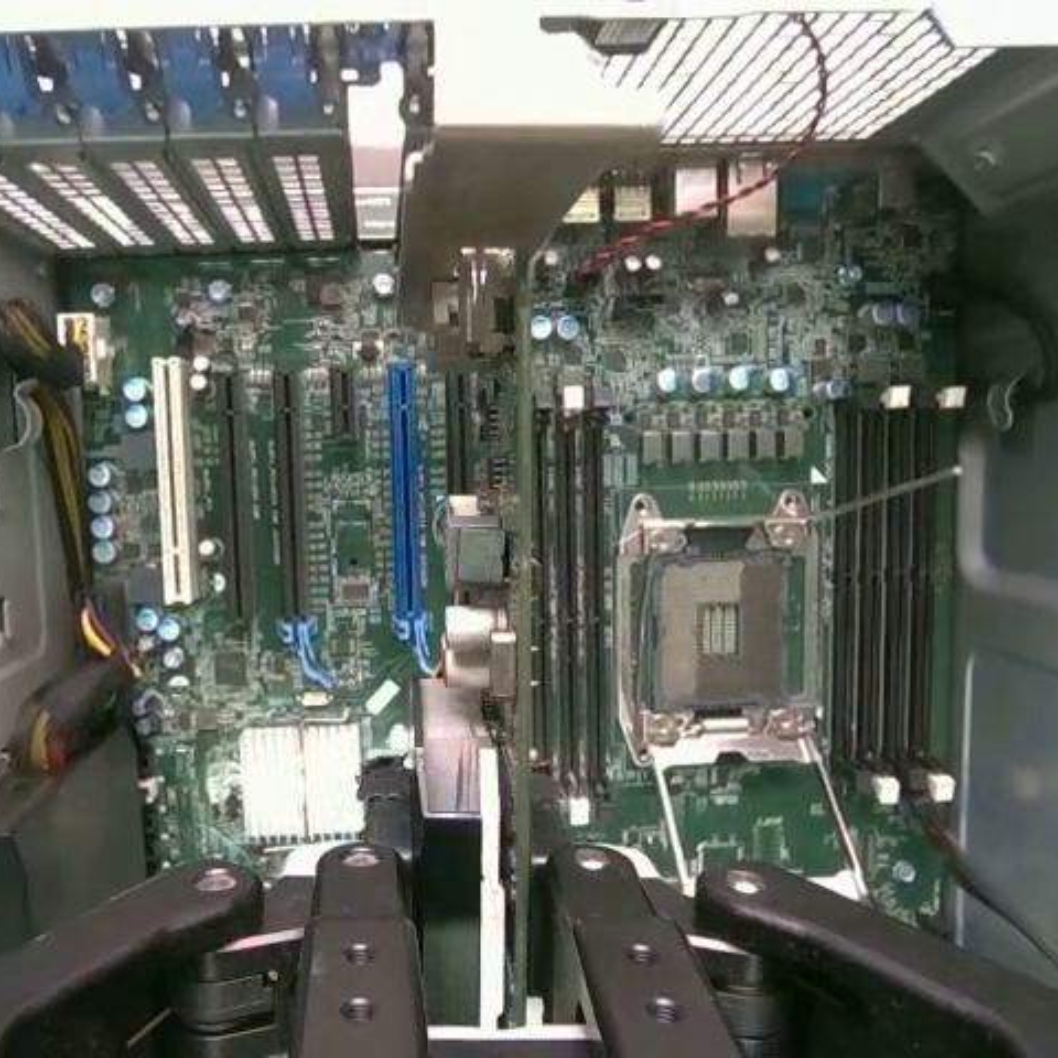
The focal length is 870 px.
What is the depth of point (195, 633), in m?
0.321
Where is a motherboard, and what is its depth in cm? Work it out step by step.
Pixel: (735, 380)
Edges: (97, 565), (948, 544)
Apparent size = √((948 - 97)² + (565 - 544)²) = 851 px
Real size ≈ 31.8 cm
Distance = focal length × real size / apparent size = 870 × 31.8 / 851 = 32.5 cm
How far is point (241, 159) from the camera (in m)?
0.218
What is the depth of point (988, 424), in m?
0.309
